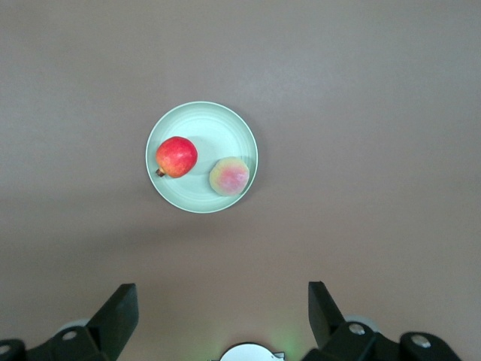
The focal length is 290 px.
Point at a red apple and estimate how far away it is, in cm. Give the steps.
Position in the image: (176, 156)
Opposite edges: (155, 157), (197, 157)
Span in the image = 197 - 155 = 42 px
Actual span: about 7.5 cm
Depth = focal length * actual span / span in the image = 290 * 7.5 / 42 = 51.8 cm
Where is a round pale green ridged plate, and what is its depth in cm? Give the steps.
Position in the image: (219, 134)
Opposite edges: (201, 101), (201, 213)
Span in the image = 213 - 101 = 112 px
Actual span: about 22.4 cm
Depth = focal length * actual span / span in the image = 290 * 22.4 / 112 = 58.0 cm
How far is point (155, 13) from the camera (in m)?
0.554
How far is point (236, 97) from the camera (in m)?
0.588
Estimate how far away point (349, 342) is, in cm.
9.7
